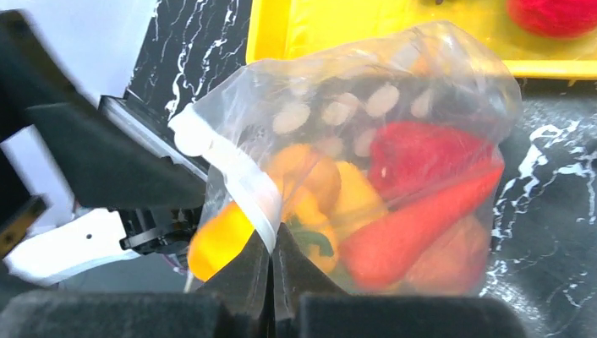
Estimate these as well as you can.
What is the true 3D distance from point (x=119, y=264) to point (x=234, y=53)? Approximately 42 cm.
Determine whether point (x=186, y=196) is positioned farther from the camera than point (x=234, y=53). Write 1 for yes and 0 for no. 0
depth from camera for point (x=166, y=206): Approximately 19 cm.
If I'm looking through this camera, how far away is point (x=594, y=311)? Approximately 32 cm.
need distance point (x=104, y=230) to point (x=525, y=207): Approximately 43 cm.
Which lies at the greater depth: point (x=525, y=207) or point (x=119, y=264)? Point (x=119, y=264).
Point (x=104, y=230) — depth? Approximately 39 cm.
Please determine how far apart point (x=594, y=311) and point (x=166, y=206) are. Approximately 36 cm.
